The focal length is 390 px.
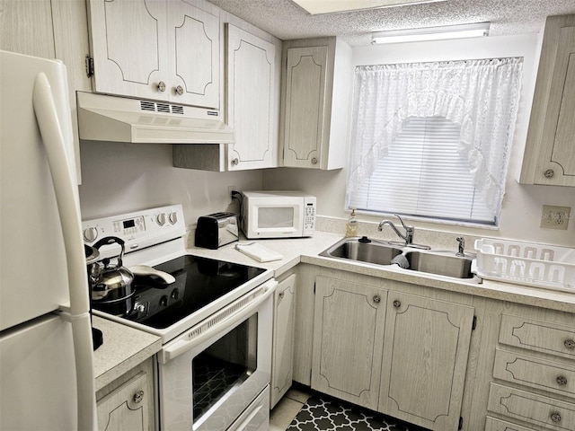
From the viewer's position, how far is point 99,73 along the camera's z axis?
1.29 metres

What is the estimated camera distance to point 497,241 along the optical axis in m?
2.23

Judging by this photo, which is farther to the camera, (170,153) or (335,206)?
(335,206)

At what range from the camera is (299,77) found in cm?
233

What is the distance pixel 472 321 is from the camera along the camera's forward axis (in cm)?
179

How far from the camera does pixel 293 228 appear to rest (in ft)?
8.04

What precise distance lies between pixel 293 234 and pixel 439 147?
1.05 meters

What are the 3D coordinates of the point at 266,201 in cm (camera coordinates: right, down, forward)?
(-13, -9, 238)

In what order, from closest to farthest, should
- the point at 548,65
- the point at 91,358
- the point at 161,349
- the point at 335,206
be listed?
the point at 91,358 < the point at 161,349 < the point at 548,65 < the point at 335,206

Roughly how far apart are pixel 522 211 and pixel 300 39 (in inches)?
64.4

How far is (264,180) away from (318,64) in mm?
951

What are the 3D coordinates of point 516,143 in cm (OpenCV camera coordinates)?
(129, -41, 217)

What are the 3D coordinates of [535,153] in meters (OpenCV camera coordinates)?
(1.20, -0.30, 1.86)

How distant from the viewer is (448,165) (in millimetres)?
2350

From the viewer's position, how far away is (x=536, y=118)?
6.06 feet

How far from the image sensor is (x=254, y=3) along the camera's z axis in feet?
5.69

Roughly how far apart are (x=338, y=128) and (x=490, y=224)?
1090 mm

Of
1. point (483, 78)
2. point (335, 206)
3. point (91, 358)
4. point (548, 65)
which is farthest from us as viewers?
point (335, 206)

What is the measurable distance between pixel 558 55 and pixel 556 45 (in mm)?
46

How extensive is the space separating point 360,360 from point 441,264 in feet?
2.39

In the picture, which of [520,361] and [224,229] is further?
[224,229]

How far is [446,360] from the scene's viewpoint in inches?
74.2

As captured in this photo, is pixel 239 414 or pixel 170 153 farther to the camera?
pixel 170 153
